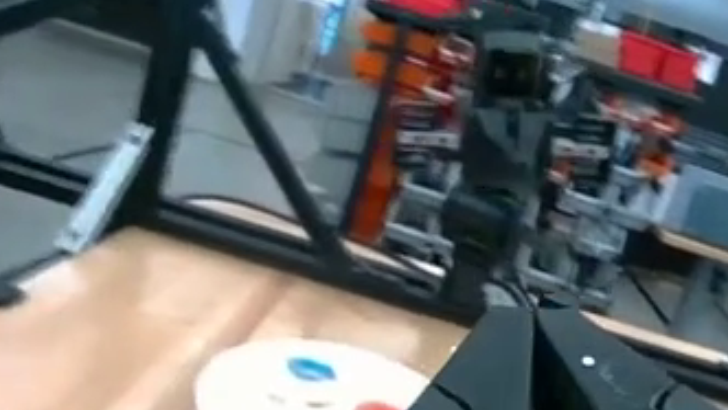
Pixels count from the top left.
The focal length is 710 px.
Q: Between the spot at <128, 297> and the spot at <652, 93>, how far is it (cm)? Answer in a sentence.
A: The actual distance between the spot at <652, 93> and the spot at <128, 297> is close to 191 cm.
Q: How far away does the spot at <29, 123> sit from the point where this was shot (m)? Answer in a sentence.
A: The spot at <29, 123> sits 3.15 m from the camera.
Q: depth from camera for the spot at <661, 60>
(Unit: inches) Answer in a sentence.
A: In this image, the depth of the spot at <661, 60> is roughly 84 in.
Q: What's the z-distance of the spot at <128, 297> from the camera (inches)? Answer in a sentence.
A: The spot at <128, 297> has a depth from the camera of 24 in.
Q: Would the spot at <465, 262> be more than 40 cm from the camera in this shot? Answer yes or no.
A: yes
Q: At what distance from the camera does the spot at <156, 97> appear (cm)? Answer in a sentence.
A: The spot at <156, 97> lies at roughly 74 cm from the camera.
